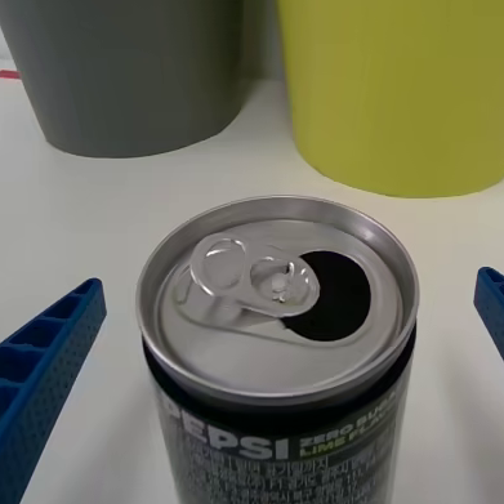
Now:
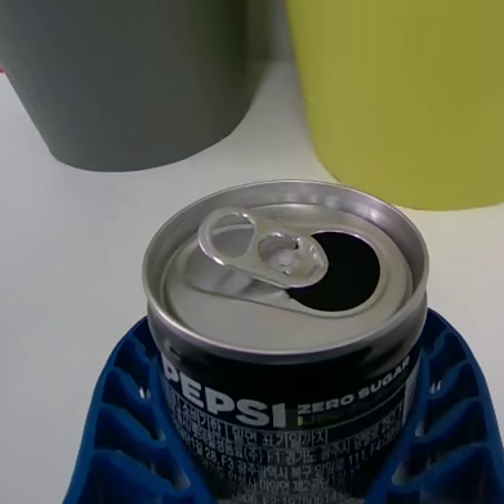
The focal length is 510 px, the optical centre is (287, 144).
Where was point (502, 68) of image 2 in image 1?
[465, 61]
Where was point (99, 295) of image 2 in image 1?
[91, 254]
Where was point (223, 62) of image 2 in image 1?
[218, 64]
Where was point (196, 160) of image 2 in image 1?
[187, 152]
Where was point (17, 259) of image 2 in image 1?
[13, 224]
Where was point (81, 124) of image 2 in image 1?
[83, 109]
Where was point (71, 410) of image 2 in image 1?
hidden
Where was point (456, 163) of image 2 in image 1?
[426, 151]
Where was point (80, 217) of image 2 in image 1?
[75, 192]
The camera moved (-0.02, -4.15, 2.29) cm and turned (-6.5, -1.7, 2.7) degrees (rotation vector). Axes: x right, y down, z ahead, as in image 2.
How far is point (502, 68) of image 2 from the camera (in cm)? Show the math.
Same point in image 1: (465, 61)
Lens distortion: small
With the camera's turn undone = (465, 61) rotated by (6.5, 1.7, -2.7) degrees = (481, -10)
Disparity in y = -10 - 68 = -78 px
Pixels from centre = -10 - 144 = -154 px
Depth = (focal length * move down - pixels from centre * move ahead) / disparity = (510 * (-4.15) - (-154) * 2.29) / (-78) = (-2116.5 - (-352.66)) / (-78) = -1763.84 / (-78) = 22.6 cm
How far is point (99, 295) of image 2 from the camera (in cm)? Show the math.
Same point in image 1: (91, 254)
Lens distortion: small
With the camera's turn undone = (91, 254) rotated by (6.5, 1.7, -2.7) degrees = (115, 202)
Disparity in y = 202 - 295 = -93 px
Pixels from centre = 202 - 144 = 58 px
Depth = (focal length * move down - pixels from centre * move ahead) / disparity = (510 * (-4.15) - 58 * 2.29) / (-93) = (-2116.5 - 132.82) / (-93) = -2249.32 / (-93) = 24.2 cm
